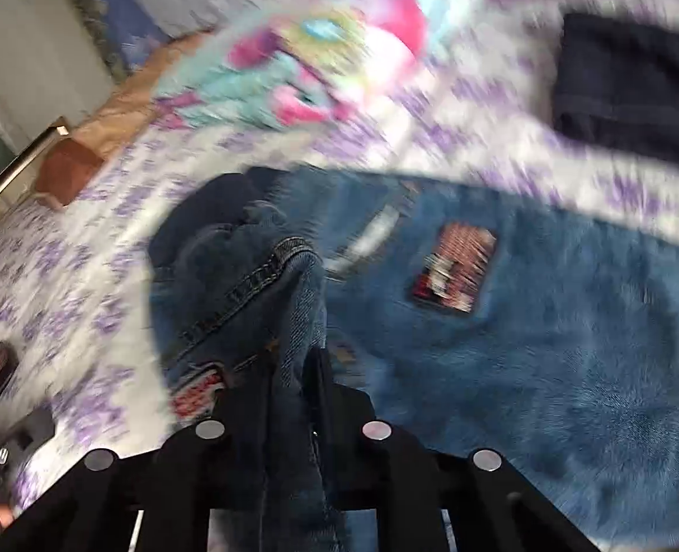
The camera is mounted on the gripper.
What depth does the camera see the spot @ (555, 340) at (m)? Answer in a sentence.
The camera sees the spot @ (555, 340) at a depth of 0.14 m.

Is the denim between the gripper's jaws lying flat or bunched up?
It is bunched up.

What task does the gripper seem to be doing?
It seems to be handling or folding a blue denim garment on a bed.

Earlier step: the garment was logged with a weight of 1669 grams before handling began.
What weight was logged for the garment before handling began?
The logged weight was 1669 grams.

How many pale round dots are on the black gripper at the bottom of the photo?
There are four pale round dots on the gripper.

Looking at this photo, what's the depth of the surface at (139, 25) (m)? Answer in a sentence.
Looking through the camera, the surface at (139, 25) is about 0.94 m away.

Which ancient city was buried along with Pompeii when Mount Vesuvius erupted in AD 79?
Herculaneum was also buried by that eruption.

